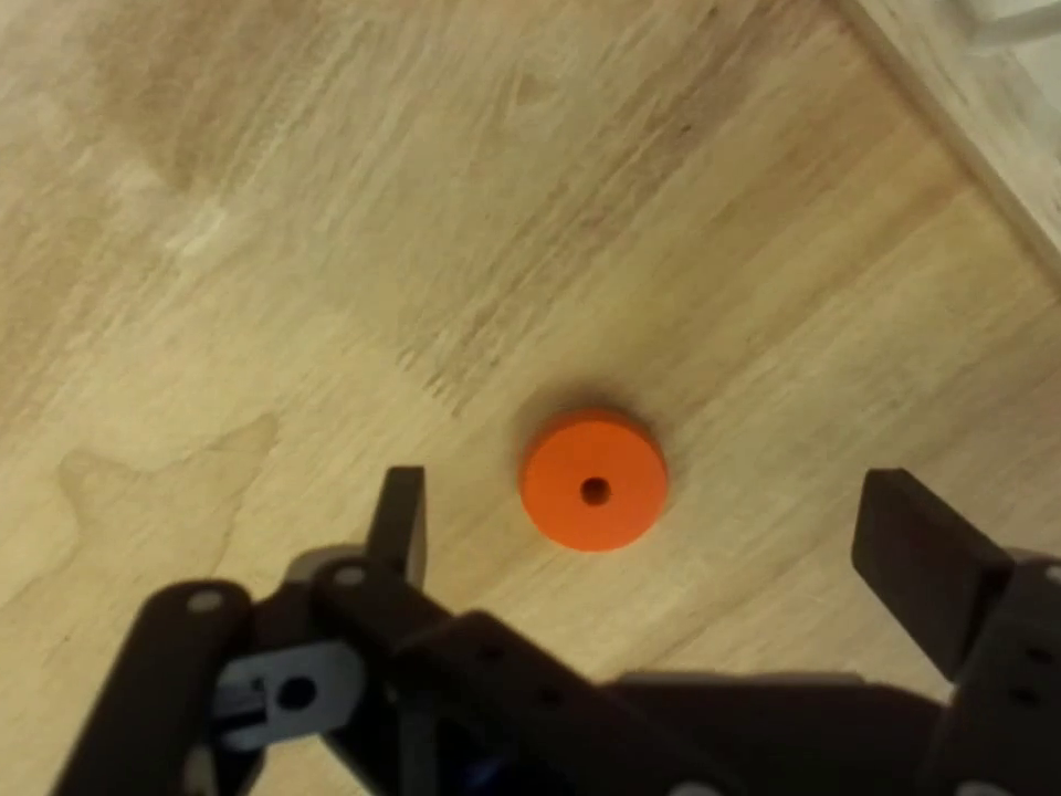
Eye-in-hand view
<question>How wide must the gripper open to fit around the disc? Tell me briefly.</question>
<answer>Maybe 0.04 meters.</answer>
